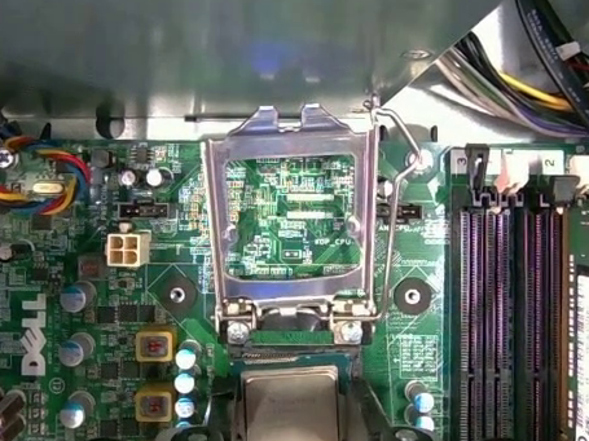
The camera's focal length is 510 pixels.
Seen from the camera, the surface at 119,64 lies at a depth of 103 millimeters.
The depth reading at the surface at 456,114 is 175 millimeters.
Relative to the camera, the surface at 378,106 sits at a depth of 149 millimeters.
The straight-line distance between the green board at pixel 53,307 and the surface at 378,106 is 120 millimeters.
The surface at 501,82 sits 151 millimeters from the camera.
